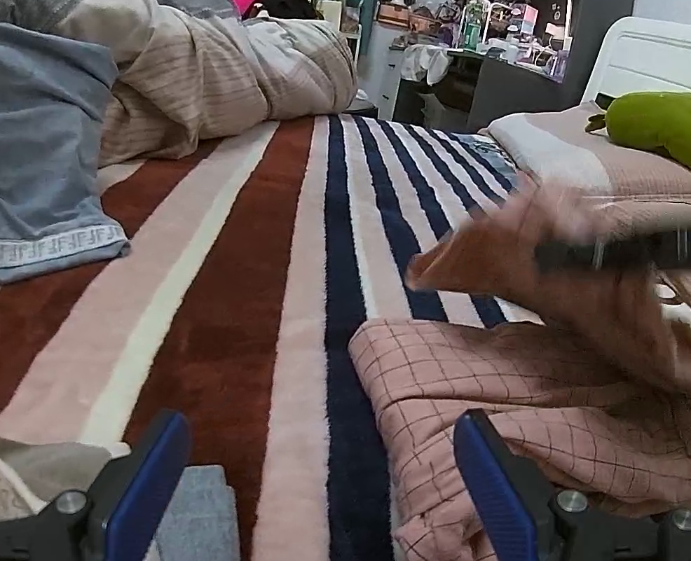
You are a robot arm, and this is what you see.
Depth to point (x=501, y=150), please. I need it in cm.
109

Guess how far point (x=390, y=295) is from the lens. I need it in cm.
37

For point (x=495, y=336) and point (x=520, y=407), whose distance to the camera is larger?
point (x=495, y=336)

